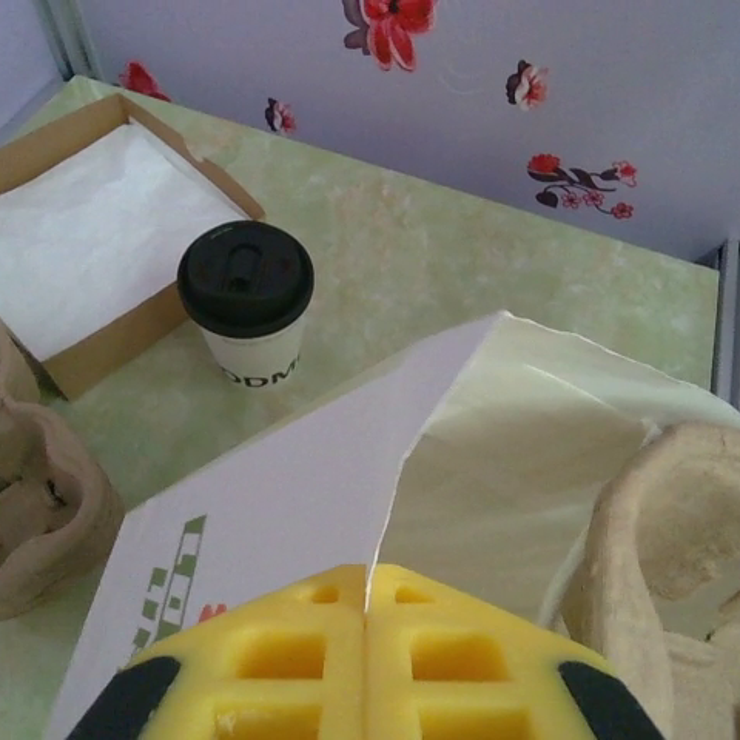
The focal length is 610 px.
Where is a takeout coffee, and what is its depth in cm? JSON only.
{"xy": [244, 273], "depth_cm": 38.1}
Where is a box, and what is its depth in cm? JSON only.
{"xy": [76, 369], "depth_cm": 44.4}
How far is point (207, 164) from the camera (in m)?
0.534
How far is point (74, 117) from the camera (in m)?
0.550
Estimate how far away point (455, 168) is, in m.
0.644
